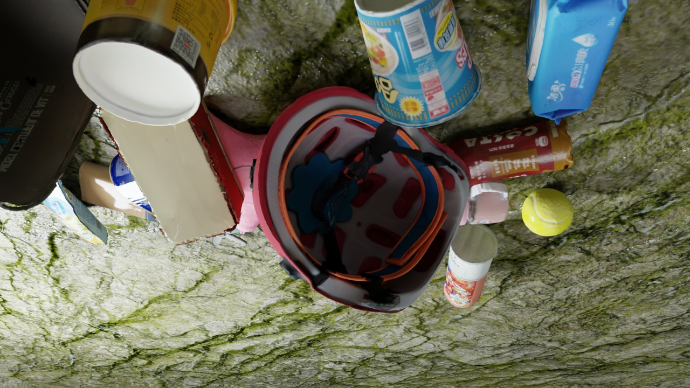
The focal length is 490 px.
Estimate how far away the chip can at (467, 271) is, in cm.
84.3
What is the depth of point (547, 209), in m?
0.640
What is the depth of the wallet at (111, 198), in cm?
69.5
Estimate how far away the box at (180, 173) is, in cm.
50.7
